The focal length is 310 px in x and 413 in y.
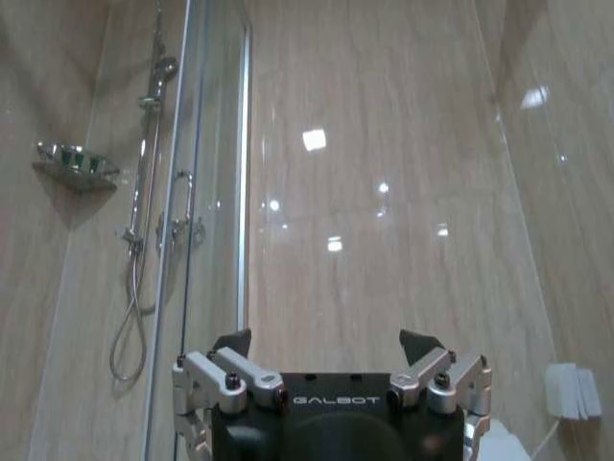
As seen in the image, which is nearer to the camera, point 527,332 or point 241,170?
point 527,332

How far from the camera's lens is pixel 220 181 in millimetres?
1158

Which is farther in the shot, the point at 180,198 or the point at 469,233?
the point at 469,233

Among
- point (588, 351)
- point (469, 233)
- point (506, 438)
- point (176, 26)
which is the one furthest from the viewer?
point (176, 26)

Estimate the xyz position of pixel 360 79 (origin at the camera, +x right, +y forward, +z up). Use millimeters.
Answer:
(243, 1455, 555)

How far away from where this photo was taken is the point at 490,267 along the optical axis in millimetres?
1158

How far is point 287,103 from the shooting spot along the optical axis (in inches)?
58.20

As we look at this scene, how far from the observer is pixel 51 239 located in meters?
1.38

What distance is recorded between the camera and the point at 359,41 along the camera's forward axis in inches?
59.41

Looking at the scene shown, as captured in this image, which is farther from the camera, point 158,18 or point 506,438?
point 158,18

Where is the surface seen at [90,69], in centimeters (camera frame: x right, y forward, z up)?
(-117.6, 167.9, 68.2)

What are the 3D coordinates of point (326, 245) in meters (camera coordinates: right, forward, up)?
(0.074, 1.275, -0.024)

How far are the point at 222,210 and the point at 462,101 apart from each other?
107.4 cm

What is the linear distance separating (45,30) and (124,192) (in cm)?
65.1

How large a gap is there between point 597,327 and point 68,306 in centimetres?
193.0

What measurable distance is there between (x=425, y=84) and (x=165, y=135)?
48.83 inches

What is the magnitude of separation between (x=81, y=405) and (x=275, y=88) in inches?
51.43

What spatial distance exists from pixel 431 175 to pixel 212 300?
92.9 centimetres

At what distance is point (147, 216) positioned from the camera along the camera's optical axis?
1438 mm

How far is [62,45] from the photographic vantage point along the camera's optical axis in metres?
1.52

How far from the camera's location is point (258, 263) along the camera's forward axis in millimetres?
1295

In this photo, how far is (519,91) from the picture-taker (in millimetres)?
1153

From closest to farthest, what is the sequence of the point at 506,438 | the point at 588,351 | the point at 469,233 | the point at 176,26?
the point at 506,438 < the point at 588,351 < the point at 469,233 < the point at 176,26
